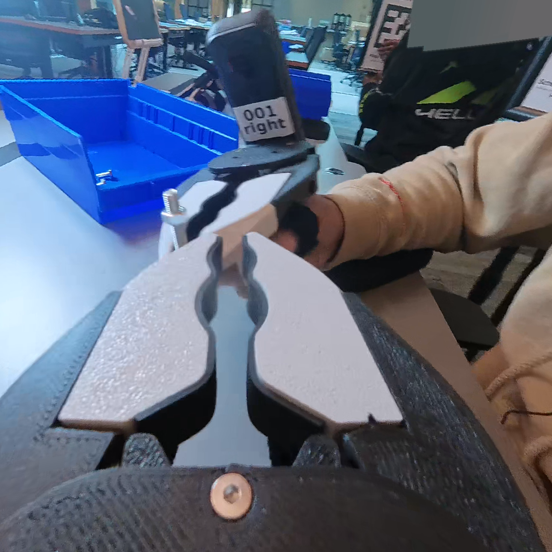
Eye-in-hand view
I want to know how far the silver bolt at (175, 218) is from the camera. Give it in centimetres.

14.0

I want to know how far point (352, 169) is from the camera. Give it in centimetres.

68.0

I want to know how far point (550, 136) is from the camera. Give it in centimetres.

34.0

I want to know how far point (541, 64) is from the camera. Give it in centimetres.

62.0

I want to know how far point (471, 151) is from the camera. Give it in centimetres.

38.2

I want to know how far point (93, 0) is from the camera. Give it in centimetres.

399.7

